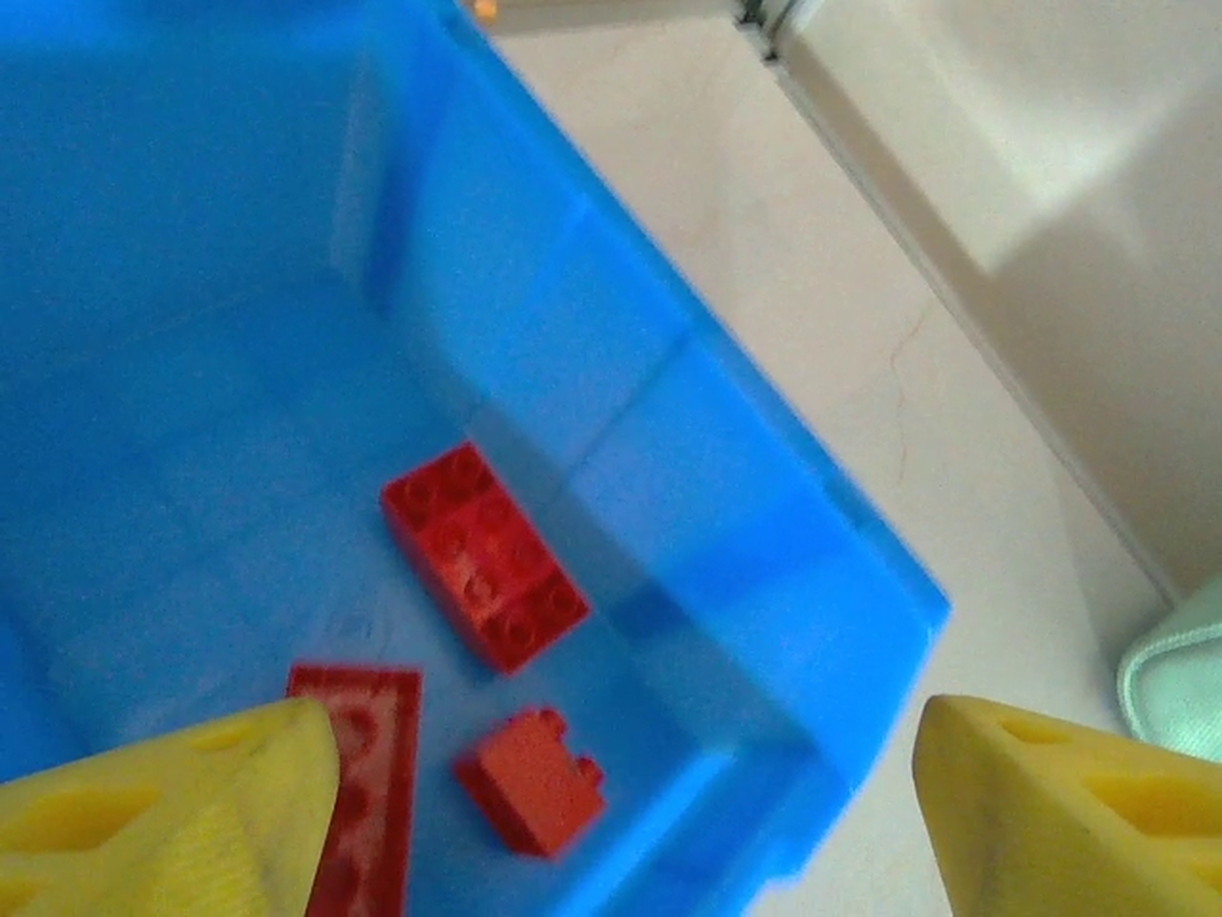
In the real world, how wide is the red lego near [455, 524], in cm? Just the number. 3.3
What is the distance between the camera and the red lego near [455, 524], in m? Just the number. 0.215
